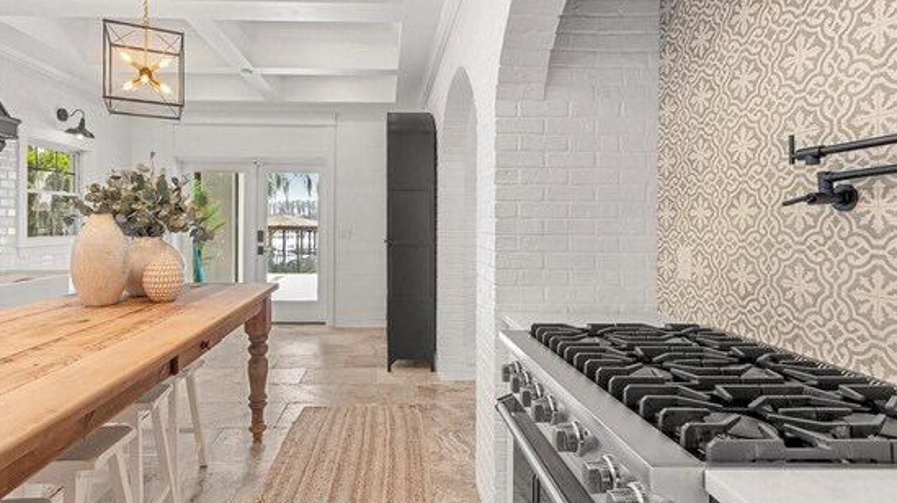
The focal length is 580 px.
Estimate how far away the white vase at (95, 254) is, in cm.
226.0
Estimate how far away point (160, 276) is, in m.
2.43
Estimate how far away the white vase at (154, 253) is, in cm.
248.2
